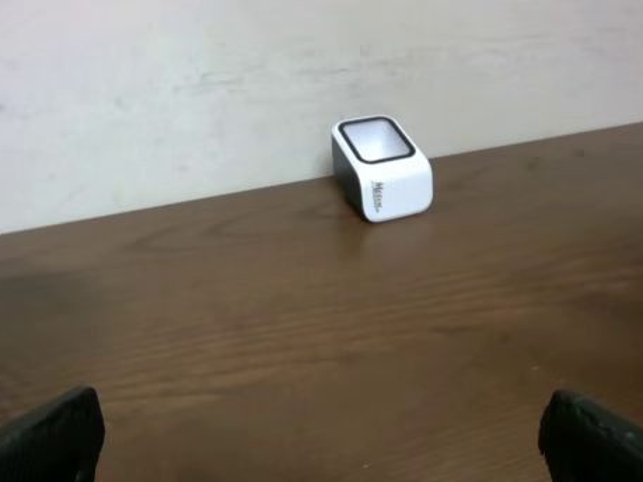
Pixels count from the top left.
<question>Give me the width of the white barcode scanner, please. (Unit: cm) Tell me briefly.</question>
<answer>The width across the white barcode scanner works out to 10.7 centimetres.</answer>
